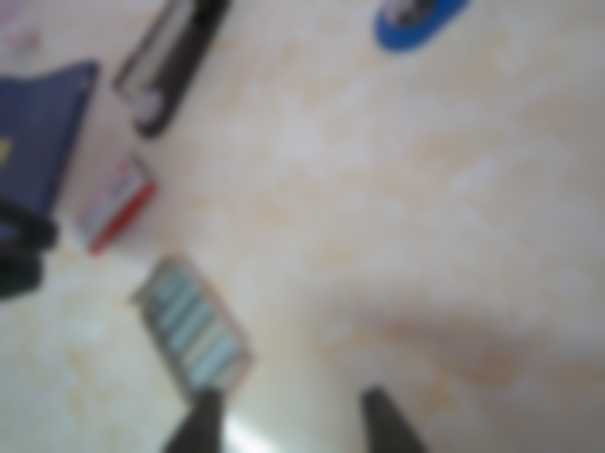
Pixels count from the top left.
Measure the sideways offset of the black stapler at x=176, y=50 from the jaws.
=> 3.7 in left, roughly.
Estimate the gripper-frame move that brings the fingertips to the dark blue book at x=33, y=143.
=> 9.9 in left, 0.8 in up and 9.9 in forward to get there.
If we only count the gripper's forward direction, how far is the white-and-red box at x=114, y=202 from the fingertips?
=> The white-and-red box at x=114, y=202: 6.0 in.
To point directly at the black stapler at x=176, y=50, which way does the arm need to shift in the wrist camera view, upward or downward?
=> Up, in the image.
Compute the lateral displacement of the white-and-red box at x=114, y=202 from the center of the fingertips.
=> Around 5.0 in left.
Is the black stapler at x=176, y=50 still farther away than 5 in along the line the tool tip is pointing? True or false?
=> true
